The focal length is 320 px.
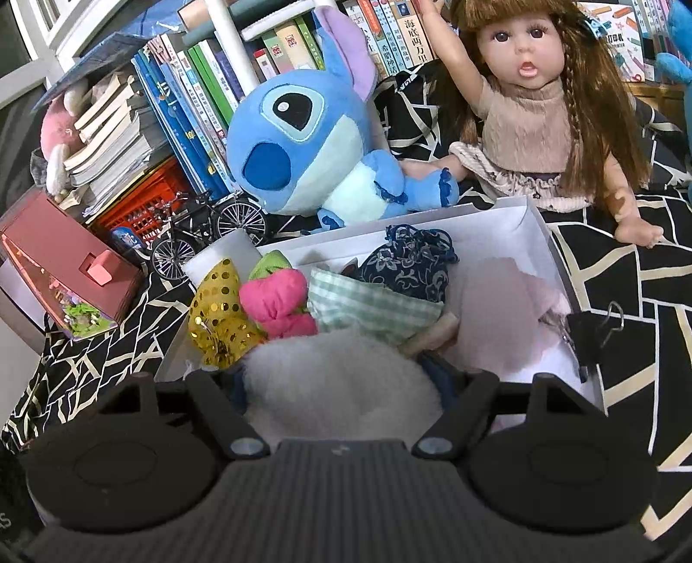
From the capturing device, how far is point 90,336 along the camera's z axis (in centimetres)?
41.4

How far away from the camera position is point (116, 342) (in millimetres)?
362

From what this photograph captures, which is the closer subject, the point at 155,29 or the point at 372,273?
the point at 372,273

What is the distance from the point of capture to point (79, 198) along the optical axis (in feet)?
1.171

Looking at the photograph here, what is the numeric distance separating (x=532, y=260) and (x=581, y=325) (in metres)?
0.082

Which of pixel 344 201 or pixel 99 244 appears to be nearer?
pixel 344 201

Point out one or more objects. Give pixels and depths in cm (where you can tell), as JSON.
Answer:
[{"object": "pale pink cloth", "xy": [506, 303]}, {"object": "binder clip", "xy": [593, 328], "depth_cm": 12.7}, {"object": "white box", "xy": [432, 221], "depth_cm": 25.0}, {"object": "fluffy white wad", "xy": [341, 376]}, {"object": "navy floral pouch", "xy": [406, 264], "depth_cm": 21.9}, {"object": "green checked cloth", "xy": [368, 298]}]

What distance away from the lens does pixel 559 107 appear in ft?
0.603

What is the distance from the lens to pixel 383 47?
28.0cm

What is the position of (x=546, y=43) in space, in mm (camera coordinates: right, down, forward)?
(142, -161, 146)

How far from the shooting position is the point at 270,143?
229 millimetres

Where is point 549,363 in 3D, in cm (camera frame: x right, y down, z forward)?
(11.6, 4.9, 14.8)

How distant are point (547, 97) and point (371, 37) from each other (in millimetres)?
196

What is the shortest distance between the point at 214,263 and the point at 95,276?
0.276 metres

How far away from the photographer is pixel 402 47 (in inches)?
10.93

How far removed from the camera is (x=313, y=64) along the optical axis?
0.303 meters

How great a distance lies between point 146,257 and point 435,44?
17.97 inches

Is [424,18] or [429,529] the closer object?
[429,529]
